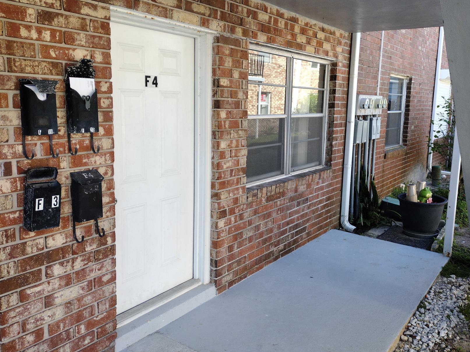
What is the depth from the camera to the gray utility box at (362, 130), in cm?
574.6
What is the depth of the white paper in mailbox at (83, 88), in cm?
230.3
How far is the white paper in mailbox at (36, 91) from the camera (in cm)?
210.0
